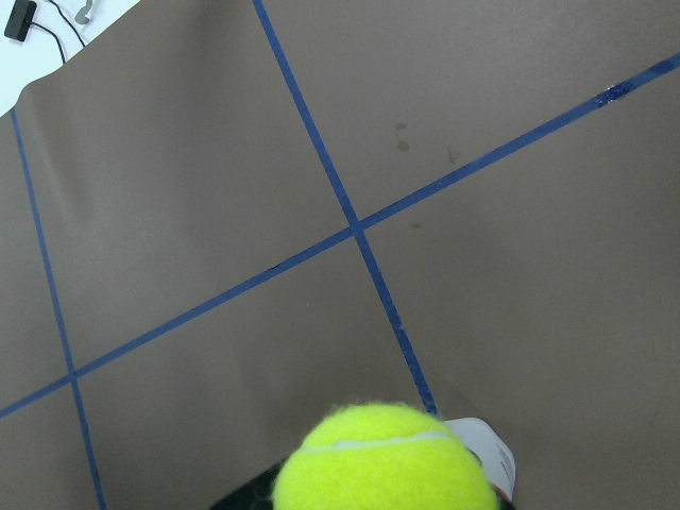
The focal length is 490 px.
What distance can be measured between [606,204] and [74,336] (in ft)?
1.947

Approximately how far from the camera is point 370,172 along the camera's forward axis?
46.9 cm

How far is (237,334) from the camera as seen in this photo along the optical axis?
1.670 ft

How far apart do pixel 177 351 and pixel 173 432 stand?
0.285 feet

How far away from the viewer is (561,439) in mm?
383

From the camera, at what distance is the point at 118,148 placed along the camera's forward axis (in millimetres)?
603

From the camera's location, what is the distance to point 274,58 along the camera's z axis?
52.5 centimetres

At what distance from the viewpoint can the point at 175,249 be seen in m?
0.552

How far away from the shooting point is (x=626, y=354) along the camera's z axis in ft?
1.221

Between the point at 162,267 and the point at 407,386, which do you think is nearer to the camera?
the point at 407,386

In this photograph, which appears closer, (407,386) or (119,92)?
(407,386)

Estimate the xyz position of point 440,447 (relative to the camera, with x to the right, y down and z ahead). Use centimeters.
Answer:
(2.7, 5.3, 13.3)

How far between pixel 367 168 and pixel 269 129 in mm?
123

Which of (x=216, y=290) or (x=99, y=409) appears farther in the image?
(x=99, y=409)

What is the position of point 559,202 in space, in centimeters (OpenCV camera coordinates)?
(18.0, -4.2, 40.2)

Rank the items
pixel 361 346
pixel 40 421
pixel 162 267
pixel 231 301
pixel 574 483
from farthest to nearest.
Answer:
pixel 40 421
pixel 162 267
pixel 231 301
pixel 361 346
pixel 574 483

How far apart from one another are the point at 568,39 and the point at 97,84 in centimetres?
55.1

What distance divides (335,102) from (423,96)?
90 millimetres

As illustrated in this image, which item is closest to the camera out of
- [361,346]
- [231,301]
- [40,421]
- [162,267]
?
[361,346]

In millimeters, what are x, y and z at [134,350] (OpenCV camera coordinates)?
(-236, 111, 561)

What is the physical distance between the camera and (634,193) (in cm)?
38.1

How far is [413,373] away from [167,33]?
48.7 centimetres

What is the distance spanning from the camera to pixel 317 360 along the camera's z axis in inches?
18.52
